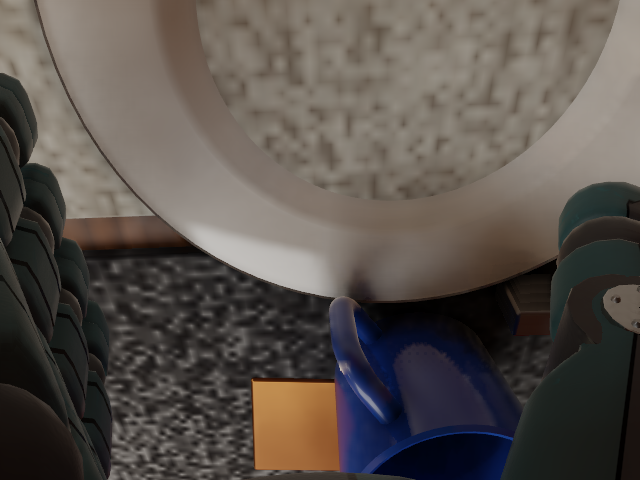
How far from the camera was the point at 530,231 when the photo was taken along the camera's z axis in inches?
9.17

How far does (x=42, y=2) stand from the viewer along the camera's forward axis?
175 mm

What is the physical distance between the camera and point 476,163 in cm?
22.1

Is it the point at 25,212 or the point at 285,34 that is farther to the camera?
the point at 285,34

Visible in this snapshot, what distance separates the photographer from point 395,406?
0.199 m

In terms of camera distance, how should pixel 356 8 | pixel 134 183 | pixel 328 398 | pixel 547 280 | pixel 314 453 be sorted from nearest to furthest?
pixel 356 8 < pixel 134 183 < pixel 547 280 < pixel 328 398 < pixel 314 453

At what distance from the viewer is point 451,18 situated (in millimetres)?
188

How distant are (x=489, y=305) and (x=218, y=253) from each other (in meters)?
0.140

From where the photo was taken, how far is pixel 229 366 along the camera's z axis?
0.287m

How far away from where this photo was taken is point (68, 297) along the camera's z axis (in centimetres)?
15.8

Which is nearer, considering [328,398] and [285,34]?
[285,34]

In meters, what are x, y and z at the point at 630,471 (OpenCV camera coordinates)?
(0.048, 0.036, 0.079)

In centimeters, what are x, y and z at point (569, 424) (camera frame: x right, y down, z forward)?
(4.4, 3.2, 9.0)

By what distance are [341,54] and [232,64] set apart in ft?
0.137

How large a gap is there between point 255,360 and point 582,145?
0.193 meters

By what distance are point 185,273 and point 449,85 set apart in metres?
0.148

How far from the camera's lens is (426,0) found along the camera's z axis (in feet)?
0.605

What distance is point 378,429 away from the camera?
0.201 meters

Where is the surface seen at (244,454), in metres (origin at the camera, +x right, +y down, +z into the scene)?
(-0.049, 0.140, 0.333)

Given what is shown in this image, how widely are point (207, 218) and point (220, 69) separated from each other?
0.064m

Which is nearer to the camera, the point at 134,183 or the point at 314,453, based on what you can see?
the point at 134,183

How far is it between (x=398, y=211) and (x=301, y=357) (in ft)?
0.343

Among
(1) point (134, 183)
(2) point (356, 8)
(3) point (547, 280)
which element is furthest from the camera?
(3) point (547, 280)
